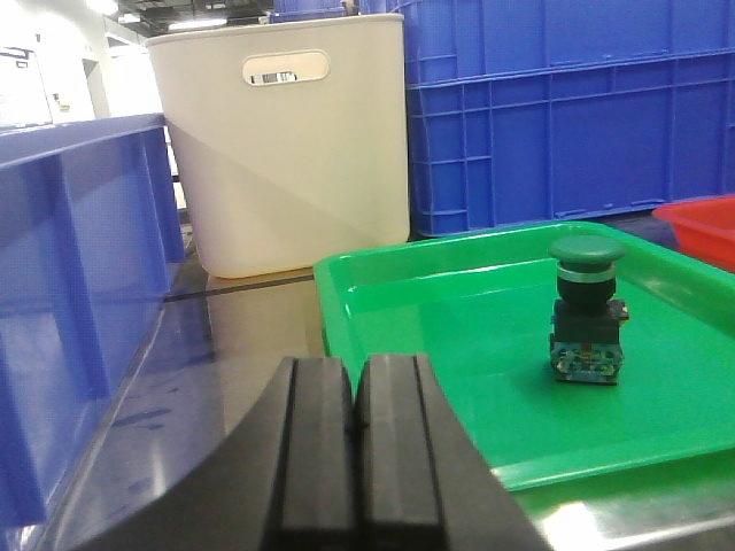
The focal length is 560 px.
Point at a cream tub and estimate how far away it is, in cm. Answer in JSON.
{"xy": [288, 138], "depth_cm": 52.4}
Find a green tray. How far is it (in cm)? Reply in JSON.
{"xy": [459, 288], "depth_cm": 47.2}
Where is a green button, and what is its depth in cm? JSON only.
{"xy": [586, 308], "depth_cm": 30.0}
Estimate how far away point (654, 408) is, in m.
0.284
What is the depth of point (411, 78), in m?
0.572
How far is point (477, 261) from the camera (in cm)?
50.8
